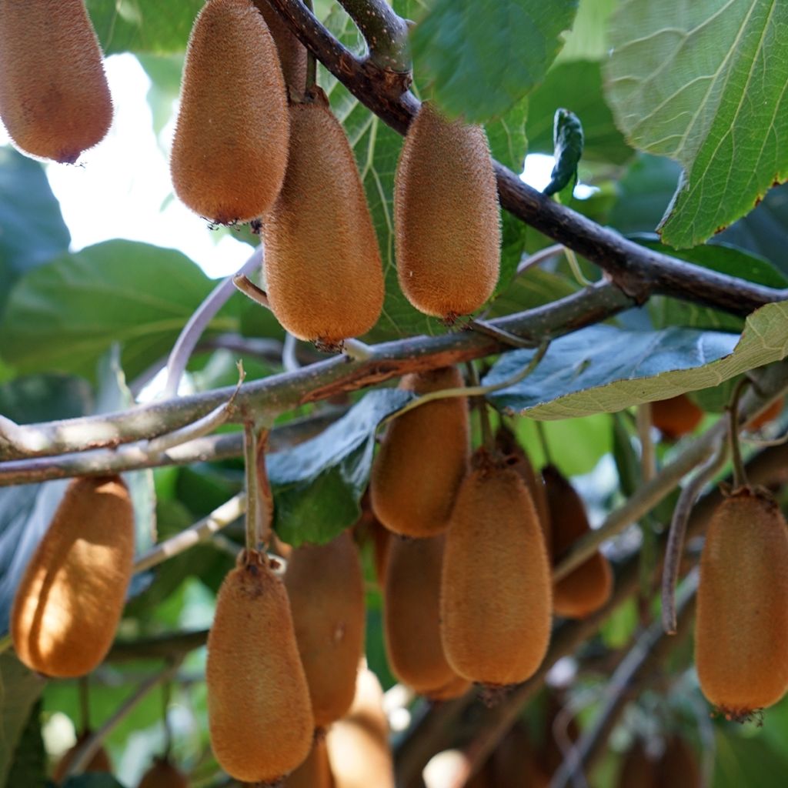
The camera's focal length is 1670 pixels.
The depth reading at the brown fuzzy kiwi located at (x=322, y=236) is 42.5 cm.
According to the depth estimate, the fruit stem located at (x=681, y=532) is 54.4 cm from the camera.
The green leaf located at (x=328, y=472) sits 56.2 cm from the camera.
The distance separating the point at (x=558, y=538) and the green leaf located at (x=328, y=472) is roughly 10.6 cm.
